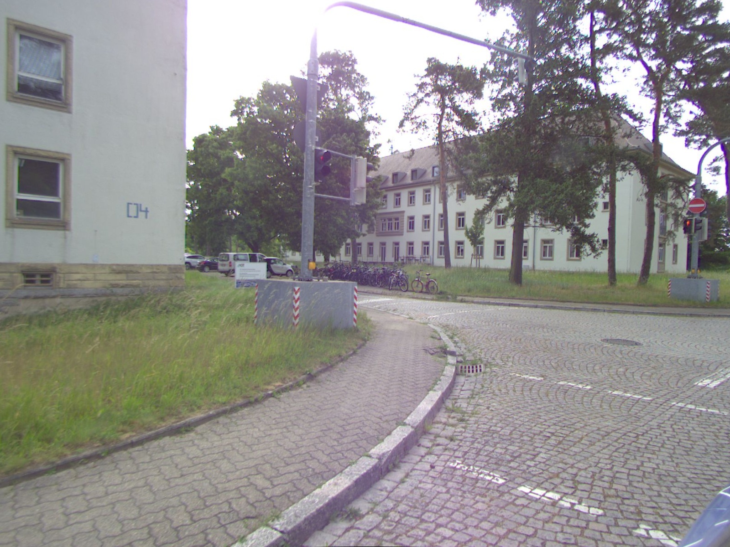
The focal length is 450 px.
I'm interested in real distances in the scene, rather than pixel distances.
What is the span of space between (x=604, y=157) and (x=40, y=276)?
23223 mm

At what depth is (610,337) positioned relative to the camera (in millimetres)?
9159

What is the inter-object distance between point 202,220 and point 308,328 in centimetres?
4819

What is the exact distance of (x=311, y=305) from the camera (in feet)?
25.9

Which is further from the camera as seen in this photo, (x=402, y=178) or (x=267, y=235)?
(x=402, y=178)

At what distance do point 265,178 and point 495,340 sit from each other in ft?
72.0

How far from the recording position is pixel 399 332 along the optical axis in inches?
367

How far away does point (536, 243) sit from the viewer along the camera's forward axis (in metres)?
48.7

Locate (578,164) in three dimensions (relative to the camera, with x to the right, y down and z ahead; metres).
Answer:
(9.87, -4.85, 20.72)

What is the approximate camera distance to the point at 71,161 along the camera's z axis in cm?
1392

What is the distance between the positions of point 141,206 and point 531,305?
14142 mm

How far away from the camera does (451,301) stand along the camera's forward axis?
1735 cm

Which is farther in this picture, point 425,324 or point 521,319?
point 521,319

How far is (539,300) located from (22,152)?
18.0 m

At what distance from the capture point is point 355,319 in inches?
386

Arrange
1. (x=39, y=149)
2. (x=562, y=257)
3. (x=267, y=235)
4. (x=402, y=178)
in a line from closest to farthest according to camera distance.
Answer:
(x=39, y=149) < (x=267, y=235) < (x=562, y=257) < (x=402, y=178)

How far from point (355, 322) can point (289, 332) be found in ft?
10.1

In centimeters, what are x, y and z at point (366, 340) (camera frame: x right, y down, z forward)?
(3, 115, 811)

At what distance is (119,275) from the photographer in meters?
14.8

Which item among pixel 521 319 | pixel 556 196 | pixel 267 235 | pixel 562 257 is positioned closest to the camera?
pixel 521 319

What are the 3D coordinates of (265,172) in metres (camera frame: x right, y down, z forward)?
(-5.97, -5.85, 27.31)

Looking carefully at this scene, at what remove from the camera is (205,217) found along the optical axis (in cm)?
5073

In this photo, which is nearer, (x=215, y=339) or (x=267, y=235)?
(x=215, y=339)
